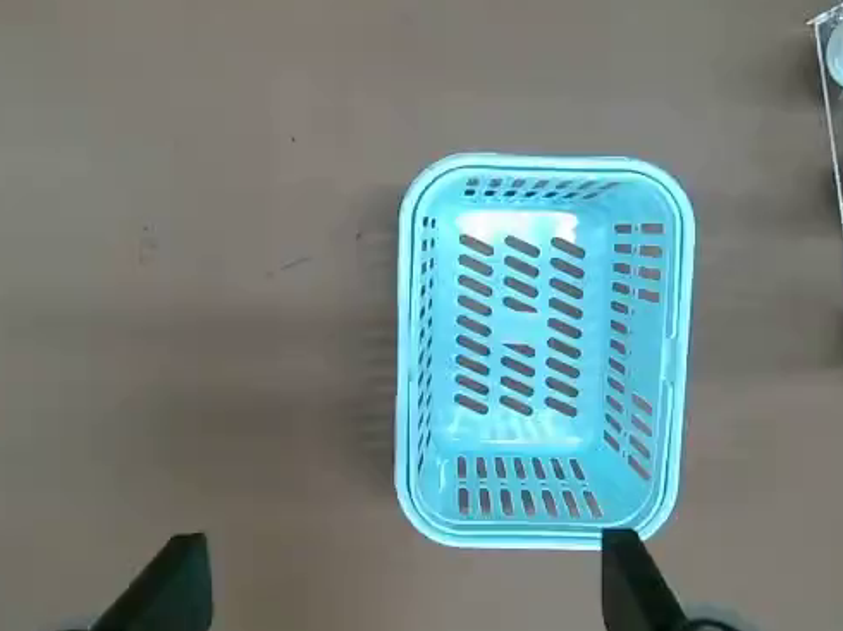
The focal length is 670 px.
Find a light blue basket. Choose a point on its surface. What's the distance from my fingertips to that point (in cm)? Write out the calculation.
Where the fingertips would meet: pixel (411, 535), depth ≈ 15.6 cm
Light blue basket: pixel (546, 269), depth ≈ 59.9 cm
Forward = object depth − fingertip depth = 59.9 − 15.6 = 44.3 cm
Right of the fingertips ≈ 9.7 cm
Down from the fingertips ≈ -8.4 cm
Distance = √(forward² + right² + down²) = √(44.3² + 9.7² + (-8.4)²) = 46.1 cm
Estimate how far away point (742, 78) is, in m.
0.59
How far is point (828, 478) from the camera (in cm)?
62.4
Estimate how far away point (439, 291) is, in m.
0.59
